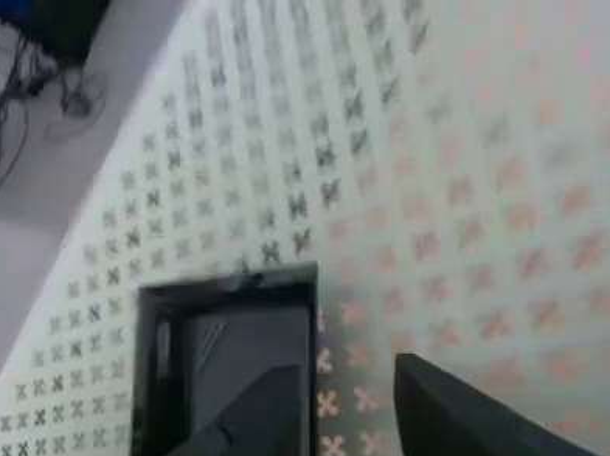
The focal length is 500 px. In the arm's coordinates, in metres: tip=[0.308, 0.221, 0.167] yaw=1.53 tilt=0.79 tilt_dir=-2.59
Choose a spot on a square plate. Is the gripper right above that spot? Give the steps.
Square plate: pixel (233, 349)
Spot straight below the gripper: (371, 378)
Gap right in the image ≈ -0.039 m
Gap up in the image ≈ 0.009 m
Image right, in the arm's axes = (cos(yaw), sin(yaw)) = (cos(1.53), sin(1.53)) = (0.041, 0.999)
Image up, in the arm's axes = (-sin(yaw), cos(yaw)) = (-0.999, 0.041)
Move = gap right × image right + gap up × image up = -0.039 × (0.041, 0.999) + 0.009 × (-0.999, 0.041) = (-0.011, -0.039) m
New position = tip + move = (0.308, 0.221) + (-0.011, -0.039) = (0.297, 0.182) m
Length of the move = √((-0.011)² + (-0.039)²) = 0.041 m
Lined up (within 0.02 m)? 0.041 ≥ 0.02, so no
